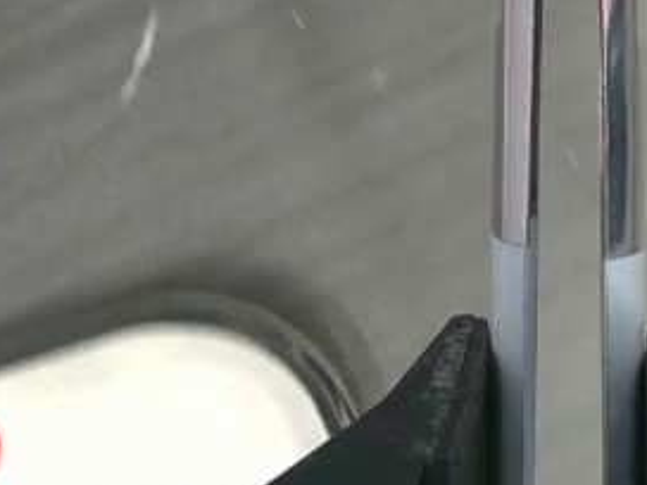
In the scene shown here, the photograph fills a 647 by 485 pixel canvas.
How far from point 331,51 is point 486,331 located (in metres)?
0.144

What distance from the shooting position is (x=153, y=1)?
0.911 feet

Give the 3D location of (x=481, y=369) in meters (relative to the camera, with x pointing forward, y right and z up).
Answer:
(0.130, 0.020, -0.016)

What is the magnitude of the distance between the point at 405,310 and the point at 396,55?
0.069 metres

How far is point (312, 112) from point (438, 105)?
0.033 m

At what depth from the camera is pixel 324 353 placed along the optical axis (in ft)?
0.961

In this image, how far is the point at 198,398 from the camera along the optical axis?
0.295 metres

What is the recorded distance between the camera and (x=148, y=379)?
0.969 ft

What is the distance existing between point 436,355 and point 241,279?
0.162 m

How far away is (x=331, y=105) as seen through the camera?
0.902ft

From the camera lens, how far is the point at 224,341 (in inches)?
11.12

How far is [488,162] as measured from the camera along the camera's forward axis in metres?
0.270

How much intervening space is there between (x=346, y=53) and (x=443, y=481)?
190 mm

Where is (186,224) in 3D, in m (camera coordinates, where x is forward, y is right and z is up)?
(0.291, -0.034, 0.005)

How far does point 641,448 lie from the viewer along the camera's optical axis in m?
0.123

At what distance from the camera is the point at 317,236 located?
0.285 m

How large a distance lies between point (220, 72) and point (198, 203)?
35 mm

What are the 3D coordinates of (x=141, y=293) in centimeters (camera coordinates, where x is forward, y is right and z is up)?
(29.8, -4.7, -1.4)
